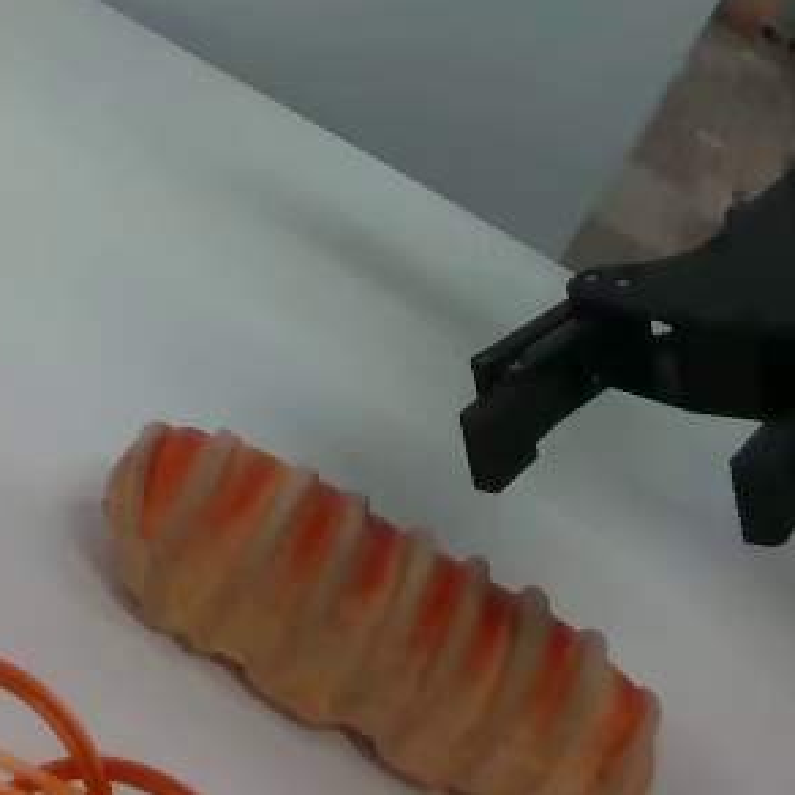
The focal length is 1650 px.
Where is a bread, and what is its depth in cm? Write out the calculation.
Pixel: (382, 611)
Opposite edges: (329, 728), (430, 538)
Apparent span = √((430 − 329)² + (728 − 538)²) = 215 px
Real span ≈ 4.7 cm
Depth = focal length × real span ÷ apparent span = 1650 × 4.7 ÷ 215 = 36.1 cm
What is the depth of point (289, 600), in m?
0.360
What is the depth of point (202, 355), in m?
0.513
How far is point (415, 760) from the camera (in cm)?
35.8
